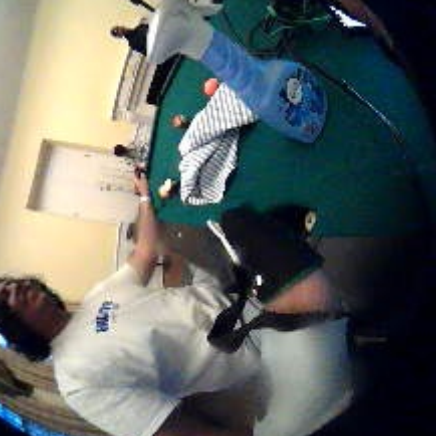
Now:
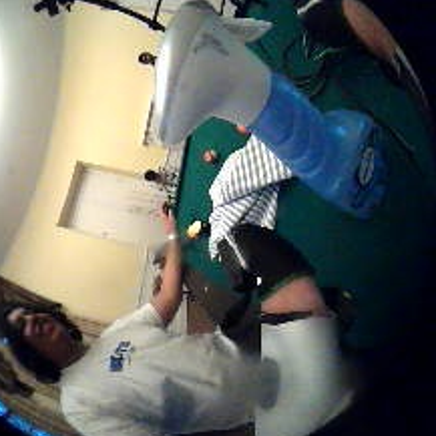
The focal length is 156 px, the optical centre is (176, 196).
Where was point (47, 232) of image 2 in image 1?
[16, 217]
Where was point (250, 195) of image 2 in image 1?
[214, 141]
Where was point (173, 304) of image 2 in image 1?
[150, 261]
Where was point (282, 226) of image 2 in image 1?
[243, 162]
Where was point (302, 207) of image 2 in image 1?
[258, 145]
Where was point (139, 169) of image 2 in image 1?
[108, 144]
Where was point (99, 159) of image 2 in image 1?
[66, 136]
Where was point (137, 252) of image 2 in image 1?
[110, 229]
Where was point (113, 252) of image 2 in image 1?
[85, 231]
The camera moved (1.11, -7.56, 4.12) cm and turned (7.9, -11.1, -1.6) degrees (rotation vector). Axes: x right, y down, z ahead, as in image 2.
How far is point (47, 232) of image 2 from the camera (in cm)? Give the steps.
Match in image 1: (16, 217)
Lens distortion: too large to triangulate
Estimated depth ≈ 243.1 cm
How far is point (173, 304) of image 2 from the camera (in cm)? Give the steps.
Match in image 1: (150, 261)
Lens distortion: too large to triangulate
Estimated depth ≈ 53.2 cm
